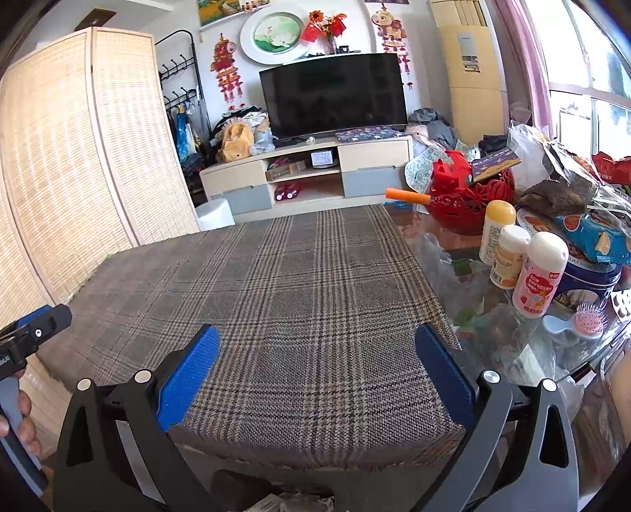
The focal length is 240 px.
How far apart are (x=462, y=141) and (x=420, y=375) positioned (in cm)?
181.7

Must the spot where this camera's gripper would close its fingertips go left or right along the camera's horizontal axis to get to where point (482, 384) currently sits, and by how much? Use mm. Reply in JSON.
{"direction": "right", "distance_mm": 55}

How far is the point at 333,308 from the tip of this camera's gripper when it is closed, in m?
0.192

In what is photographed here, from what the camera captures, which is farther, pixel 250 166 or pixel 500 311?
pixel 250 166

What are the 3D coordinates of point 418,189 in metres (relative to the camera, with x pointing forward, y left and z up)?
(1.431, -0.673, 0.455)

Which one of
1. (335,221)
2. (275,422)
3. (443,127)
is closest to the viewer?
(275,422)

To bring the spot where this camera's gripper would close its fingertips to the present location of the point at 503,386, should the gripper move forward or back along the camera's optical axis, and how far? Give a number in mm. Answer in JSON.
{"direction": "back", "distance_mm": 76}

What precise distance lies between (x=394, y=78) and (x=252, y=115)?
3.744 ft

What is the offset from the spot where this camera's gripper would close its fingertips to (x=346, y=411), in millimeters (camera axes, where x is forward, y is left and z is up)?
(65, -29, -106)

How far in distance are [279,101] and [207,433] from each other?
1979 millimetres

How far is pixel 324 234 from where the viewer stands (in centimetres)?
50.0

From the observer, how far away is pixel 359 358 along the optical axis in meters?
0.243

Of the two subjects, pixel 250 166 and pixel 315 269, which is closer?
pixel 315 269

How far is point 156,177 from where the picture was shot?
96.0cm

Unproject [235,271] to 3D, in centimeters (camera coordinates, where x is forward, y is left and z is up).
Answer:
(44.0, 14.8, -2.3)

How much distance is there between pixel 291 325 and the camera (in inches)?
11.92

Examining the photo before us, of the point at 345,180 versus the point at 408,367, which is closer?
the point at 408,367

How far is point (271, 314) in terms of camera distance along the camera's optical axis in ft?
1.077

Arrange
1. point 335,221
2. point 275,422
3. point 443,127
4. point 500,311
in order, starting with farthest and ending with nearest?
1. point 443,127
2. point 335,221
3. point 500,311
4. point 275,422

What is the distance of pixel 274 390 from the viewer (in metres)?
0.225

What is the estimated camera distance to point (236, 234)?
1.928ft

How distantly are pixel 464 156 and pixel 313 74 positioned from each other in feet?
4.058

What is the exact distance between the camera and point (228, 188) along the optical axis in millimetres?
1601

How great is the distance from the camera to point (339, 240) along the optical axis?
0.471 meters

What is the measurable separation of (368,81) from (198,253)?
1758 mm

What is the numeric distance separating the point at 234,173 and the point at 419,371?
64.73 inches

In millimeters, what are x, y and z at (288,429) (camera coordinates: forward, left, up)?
(185, 24, -160)
